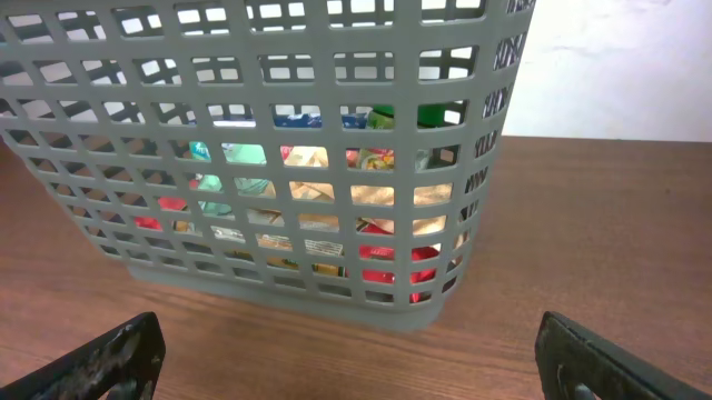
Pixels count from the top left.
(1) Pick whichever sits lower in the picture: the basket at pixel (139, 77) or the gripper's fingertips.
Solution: the gripper's fingertips
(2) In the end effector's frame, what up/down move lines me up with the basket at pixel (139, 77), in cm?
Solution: up 5.2
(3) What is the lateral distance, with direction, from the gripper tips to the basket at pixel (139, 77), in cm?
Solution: left 10.8
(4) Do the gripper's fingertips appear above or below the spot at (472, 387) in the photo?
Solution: above
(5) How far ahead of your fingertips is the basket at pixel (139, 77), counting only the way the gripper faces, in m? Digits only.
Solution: 0.116
